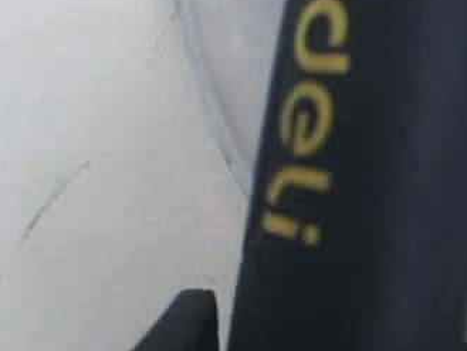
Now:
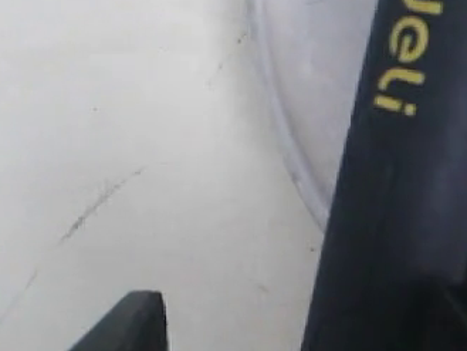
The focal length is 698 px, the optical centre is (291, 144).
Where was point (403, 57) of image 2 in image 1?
moved
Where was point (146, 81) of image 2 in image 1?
[88, 68]
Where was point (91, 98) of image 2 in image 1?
[37, 90]
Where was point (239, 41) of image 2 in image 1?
[173, 18]
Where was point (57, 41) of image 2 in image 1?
[0, 33]
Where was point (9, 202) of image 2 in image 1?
out of view
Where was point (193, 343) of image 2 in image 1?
hidden
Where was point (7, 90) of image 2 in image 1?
out of view
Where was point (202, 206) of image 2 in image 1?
[149, 197]
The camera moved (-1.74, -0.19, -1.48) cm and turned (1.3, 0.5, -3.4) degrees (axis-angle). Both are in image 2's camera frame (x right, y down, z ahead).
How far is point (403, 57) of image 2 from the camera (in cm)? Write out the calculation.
Match in image 1: it moved, so can't triangulate
Depth ≈ 11.9 cm
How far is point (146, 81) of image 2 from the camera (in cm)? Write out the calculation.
Match in image 1: (88, 68)
Lens distortion: small
Without the rotation = (88, 68) rotated by (-1.3, -0.5, 3.4) degrees = (86, 72)
Shift in x = 86 − 146 = -60 px
Pixels from centre = 86 − 291 = -205 px
Depth = (focal length × move right − pixels from centre × move ahead) ÷ shift = (698 × (-1.74) − (-205) × (-1.48)) ÷ (-60) = (-1214.52 − 303.4) ÷ (-60) = -1517.92 ÷ (-60) = 25.3 cm
